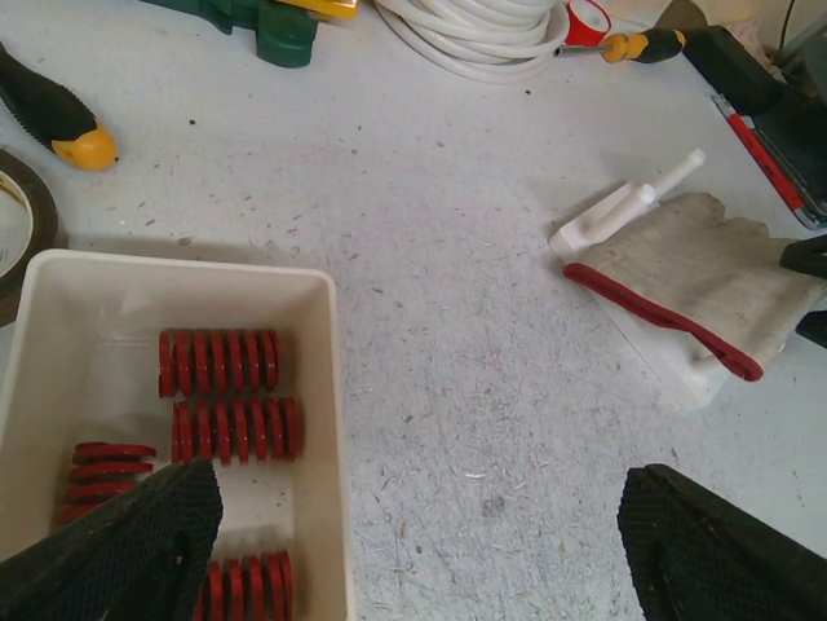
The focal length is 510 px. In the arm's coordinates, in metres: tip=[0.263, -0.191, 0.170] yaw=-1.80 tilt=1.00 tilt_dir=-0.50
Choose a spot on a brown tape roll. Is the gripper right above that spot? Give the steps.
Brown tape roll: at (21, 184)
Spot straight below the gripper: (307, 543)
Offset right in the image ≈ -0.148 m
Offset up in the image ≈ 0.151 m
Image right, in the arm's axes = (cos(yaw), sin(yaw)) = (cos(-1.80), sin(-1.80)) = (-0.227, -0.974)
Image up, in the arm's axes = (-sin(yaw), cos(yaw)) = (0.974, -0.227)
Move = offset right × image right + offset up × image up = -0.148 × (-0.227, -0.974) + 0.151 × (0.974, -0.227) = (0.181, 0.110) m
Target = tip + move = (0.263, -0.191) + (0.181, 0.110) = (0.444, -0.081) m
Length of the move = √(0.181² + 0.110²) = 0.212 m
Lined up (within 0.02 m)? 0.212 ≥ 0.02, so no
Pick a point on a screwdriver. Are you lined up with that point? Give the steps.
Screwdriver: at (44, 106)
Spot straight below the gripper: (307, 543)
Offset right in the image ≈ -0.151 m
Offset up in the image ≈ 0.195 m
Image right, in the arm's axes = (cos(yaw), sin(yaw)) = (cos(-1.80), sin(-1.80)) = (-0.227, -0.974)
Image up, in the arm's axes = (-sin(yaw), cos(yaw)) = (0.974, -0.227)
Move = offset right × image right + offset up × image up = -0.151 × (-0.227, -0.974) + 0.195 × (0.974, -0.227) = (0.224, 0.103) m
Target = tip + move = (0.263, -0.191) + (0.224, 0.103) = (0.487, -0.088) m
Length of the move = √(0.224² + 0.103²) = 0.247 m
Lined up (within 0.02 m)? 0.247 ≥ 0.02, so no
